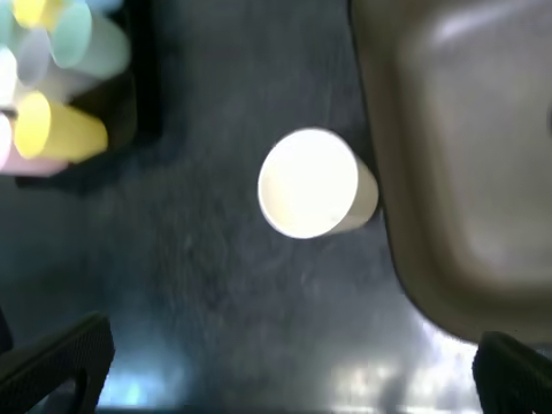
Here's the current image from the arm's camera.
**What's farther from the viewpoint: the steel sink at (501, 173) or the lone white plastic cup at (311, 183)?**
The steel sink

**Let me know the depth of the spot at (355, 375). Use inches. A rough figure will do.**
Around 12 inches

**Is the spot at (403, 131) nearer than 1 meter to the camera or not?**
Yes

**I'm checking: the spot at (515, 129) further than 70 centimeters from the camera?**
No

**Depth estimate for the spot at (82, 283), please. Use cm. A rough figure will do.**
Around 52 centimeters

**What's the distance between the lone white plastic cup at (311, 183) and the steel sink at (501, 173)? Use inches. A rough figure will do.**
Around 11 inches

